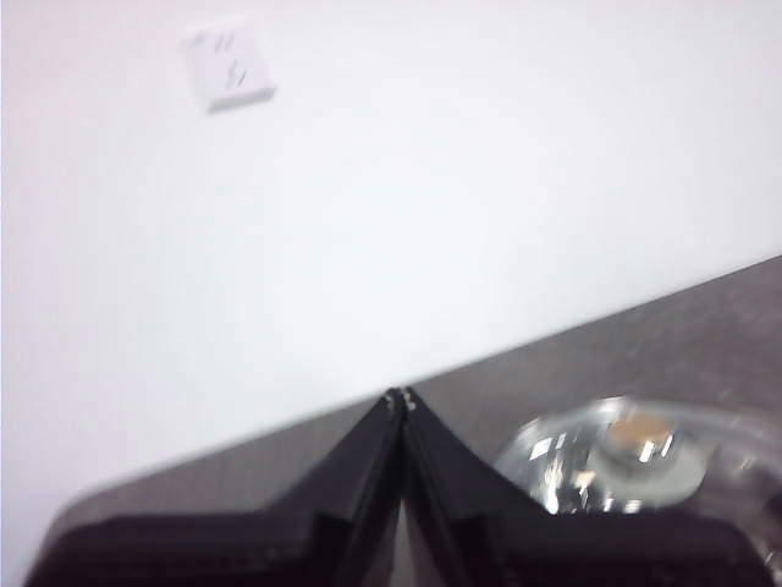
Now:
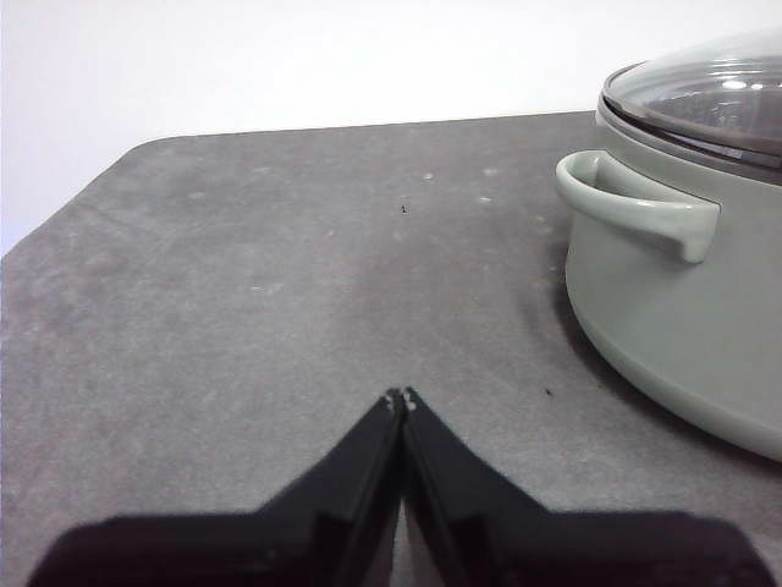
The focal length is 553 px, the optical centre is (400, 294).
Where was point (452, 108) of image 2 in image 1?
[342, 392]
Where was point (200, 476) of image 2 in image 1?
out of view
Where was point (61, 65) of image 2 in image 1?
out of view
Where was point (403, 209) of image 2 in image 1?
hidden
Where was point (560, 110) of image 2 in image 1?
[430, 369]
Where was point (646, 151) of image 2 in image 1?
out of view
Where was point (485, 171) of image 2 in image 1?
hidden
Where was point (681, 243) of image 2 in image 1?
out of view
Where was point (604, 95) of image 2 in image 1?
hidden
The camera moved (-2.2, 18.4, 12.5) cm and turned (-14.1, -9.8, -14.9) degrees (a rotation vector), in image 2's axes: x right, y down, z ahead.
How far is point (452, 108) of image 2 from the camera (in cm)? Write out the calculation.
In image 1: (342, 392)
Lens distortion: small
Without the rotation = (342, 392) rotated by (14.1, 9.8, 14.9) degrees = (431, 250)
Disparity in y = 250 - 108 = 142 px
Pixels from centre = 250 - 294 = -44 px
Depth = (focal length * move down - pixels from centre * move ahead) / disparity = (553 * 18.4 - (-44) * 12.5) / 142 = (10175.2 - (-550)) / 142 = 10725.2 / 142 = 75.5 cm
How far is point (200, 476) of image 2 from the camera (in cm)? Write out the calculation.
In image 1: out of view, so can't triangulate
Depth ≈ 26.3 cm
